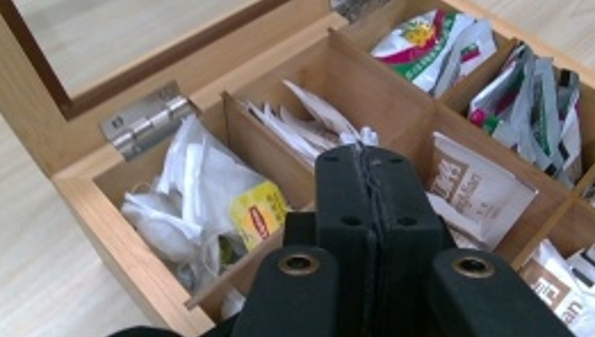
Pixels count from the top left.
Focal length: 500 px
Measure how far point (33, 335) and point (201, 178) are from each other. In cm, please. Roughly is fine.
12
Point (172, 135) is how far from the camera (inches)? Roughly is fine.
9
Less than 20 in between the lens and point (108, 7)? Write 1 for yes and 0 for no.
1
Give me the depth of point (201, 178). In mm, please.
201
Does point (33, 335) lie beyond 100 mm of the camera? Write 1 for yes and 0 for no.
1
